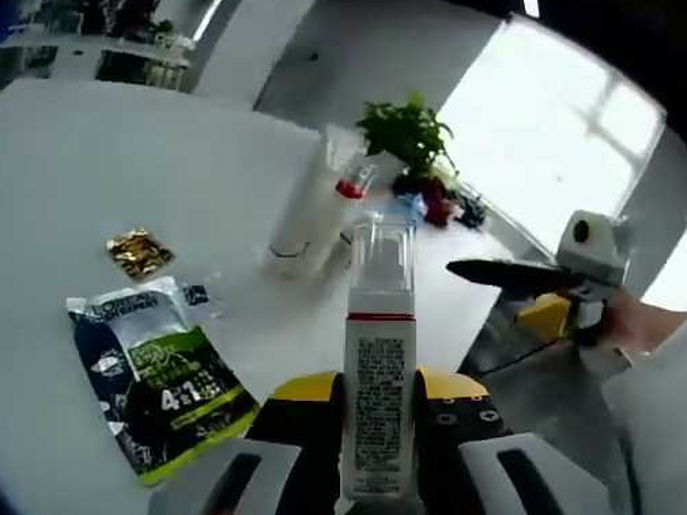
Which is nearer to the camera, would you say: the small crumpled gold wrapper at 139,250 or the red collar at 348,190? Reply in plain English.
In the depth comparison of the small crumpled gold wrapper at 139,250 and the red collar at 348,190, the closer one is the small crumpled gold wrapper.
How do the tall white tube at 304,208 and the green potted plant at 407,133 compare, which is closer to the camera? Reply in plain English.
Depth-wise, of the tall white tube at 304,208 and the green potted plant at 407,133, the nearer is the tall white tube.
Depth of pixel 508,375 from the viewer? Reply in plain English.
The range from the camera to pixel 508,375 is 281 millimetres.
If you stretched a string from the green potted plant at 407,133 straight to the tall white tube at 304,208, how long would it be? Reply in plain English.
Straight-line distance, the green potted plant at 407,133 to the tall white tube at 304,208: 789 millimetres.
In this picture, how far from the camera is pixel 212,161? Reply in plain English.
The distance between the camera and pixel 212,161 comes out to 512 millimetres.
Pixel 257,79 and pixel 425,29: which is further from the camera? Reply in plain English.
Ranking pixel 257,79 and pixel 425,29 by depth, the farther comes out as pixel 257,79.
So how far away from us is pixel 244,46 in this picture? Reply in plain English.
As far as I can tell, pixel 244,46 is 2031 millimetres from the camera.
